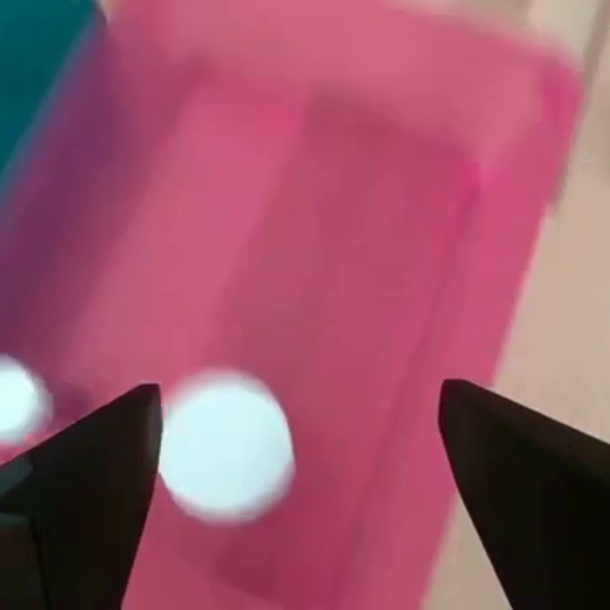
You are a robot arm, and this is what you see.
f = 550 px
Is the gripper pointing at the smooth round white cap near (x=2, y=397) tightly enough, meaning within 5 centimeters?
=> Nope
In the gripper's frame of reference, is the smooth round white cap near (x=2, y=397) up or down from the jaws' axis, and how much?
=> Move 3.6 centimeters down.
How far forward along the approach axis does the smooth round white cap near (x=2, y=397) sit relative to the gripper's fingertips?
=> 6.7 centimeters more.
